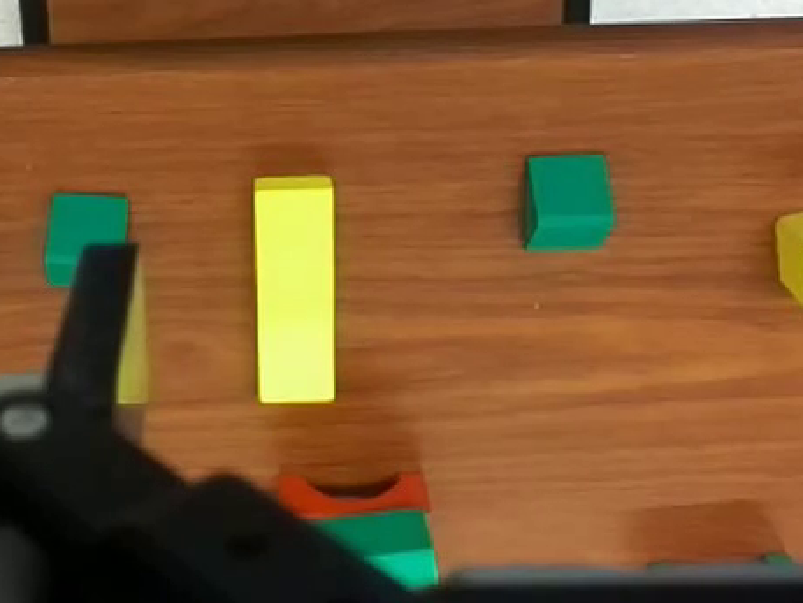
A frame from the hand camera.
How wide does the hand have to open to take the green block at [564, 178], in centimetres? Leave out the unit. 3.3
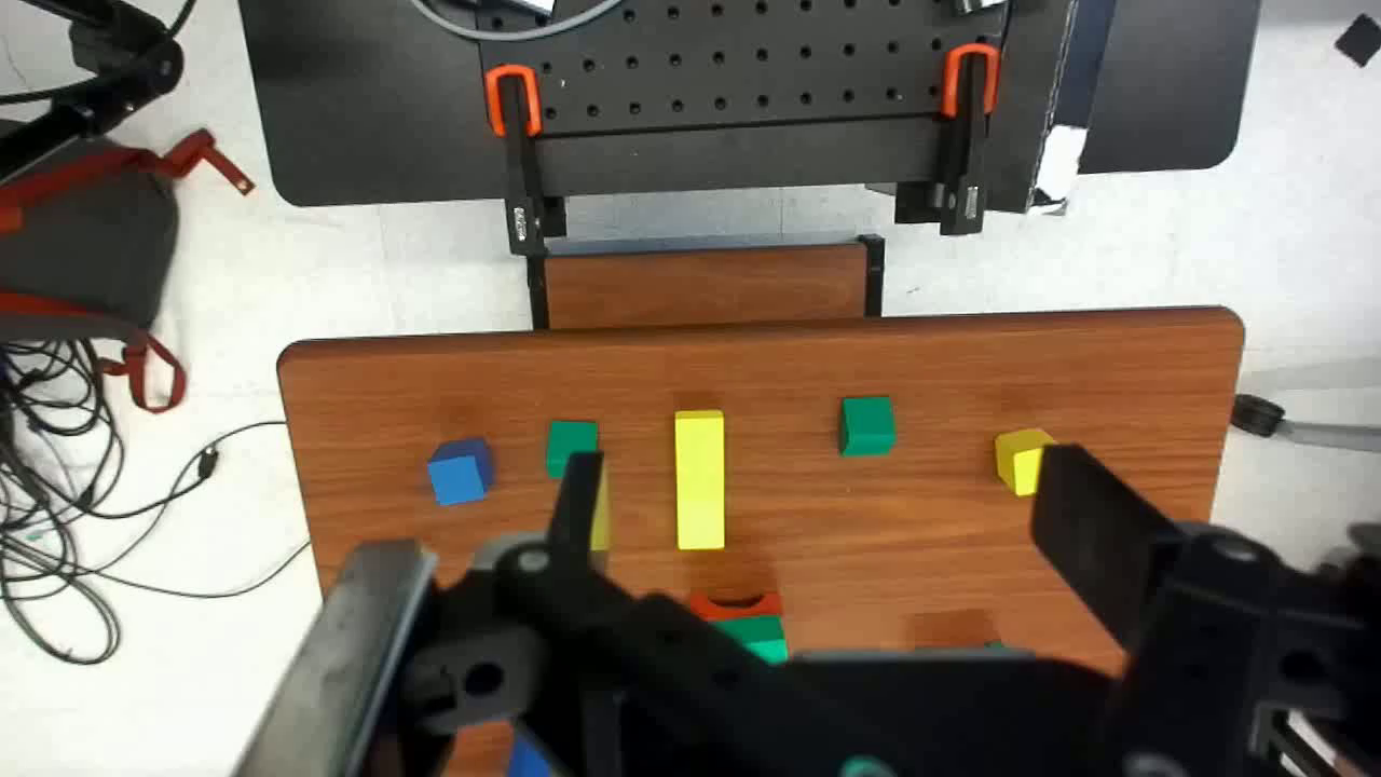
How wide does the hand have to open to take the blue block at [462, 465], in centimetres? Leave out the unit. 3.7
